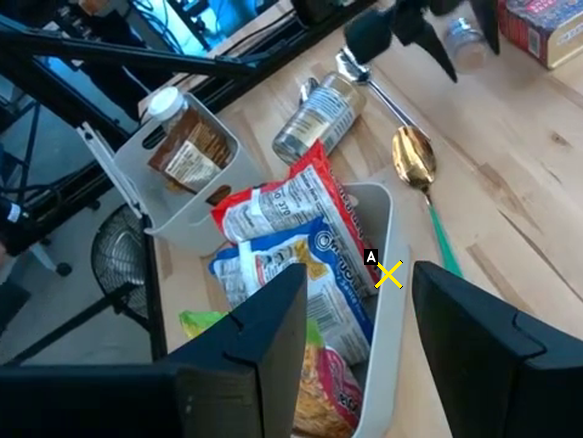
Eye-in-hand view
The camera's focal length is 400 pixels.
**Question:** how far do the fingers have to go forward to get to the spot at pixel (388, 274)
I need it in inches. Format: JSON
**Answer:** {"answer_in": 6.3}

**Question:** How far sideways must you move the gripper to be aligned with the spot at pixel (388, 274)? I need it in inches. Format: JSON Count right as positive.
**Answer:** {"right_in": 1.2}

